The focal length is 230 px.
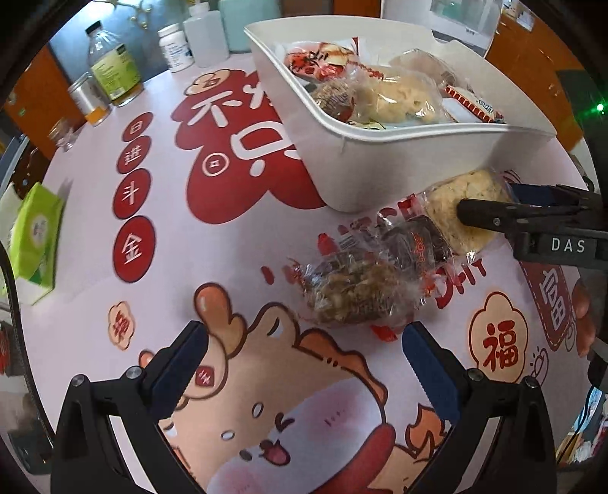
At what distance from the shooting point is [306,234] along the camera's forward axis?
16.6cm

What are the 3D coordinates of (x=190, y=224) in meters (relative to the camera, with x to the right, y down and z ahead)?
(-0.089, -0.027, 0.171)

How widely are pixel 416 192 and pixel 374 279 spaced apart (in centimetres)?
9.3

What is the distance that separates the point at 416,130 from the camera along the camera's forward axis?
88 millimetres

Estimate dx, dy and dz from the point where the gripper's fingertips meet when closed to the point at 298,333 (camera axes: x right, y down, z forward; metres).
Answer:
(-0.002, 0.014, 0.013)

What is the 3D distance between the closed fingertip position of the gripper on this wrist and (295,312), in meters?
0.018

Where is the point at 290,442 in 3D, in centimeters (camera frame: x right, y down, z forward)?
(-0.8, 12.3, 11.9)

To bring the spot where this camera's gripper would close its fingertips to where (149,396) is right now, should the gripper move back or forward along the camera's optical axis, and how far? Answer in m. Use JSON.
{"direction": "back", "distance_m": 0.075}

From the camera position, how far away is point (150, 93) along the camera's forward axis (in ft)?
0.856

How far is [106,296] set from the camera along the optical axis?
15.2 centimetres

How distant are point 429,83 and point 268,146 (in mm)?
171

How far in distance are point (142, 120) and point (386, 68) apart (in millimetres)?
315

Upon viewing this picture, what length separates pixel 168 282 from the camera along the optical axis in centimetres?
15.6

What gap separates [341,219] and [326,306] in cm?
7.4

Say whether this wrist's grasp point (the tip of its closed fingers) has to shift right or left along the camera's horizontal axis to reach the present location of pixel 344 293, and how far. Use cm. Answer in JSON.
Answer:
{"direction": "right", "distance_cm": 2.2}

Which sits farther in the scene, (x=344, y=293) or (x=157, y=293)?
(x=157, y=293)

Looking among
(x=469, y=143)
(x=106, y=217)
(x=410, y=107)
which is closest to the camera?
(x=469, y=143)

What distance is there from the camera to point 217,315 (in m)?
0.148

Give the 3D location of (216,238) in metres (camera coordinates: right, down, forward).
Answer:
(-0.064, -0.014, 0.166)

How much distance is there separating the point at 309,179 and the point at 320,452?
20.5 cm

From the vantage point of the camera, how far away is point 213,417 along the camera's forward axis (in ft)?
0.409

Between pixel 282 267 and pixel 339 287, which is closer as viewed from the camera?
pixel 339 287

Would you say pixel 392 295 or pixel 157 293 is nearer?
pixel 392 295

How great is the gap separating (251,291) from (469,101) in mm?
297

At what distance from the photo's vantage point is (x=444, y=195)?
0.145 meters

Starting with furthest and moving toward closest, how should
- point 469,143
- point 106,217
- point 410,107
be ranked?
point 106,217 → point 410,107 → point 469,143

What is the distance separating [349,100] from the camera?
14.2cm
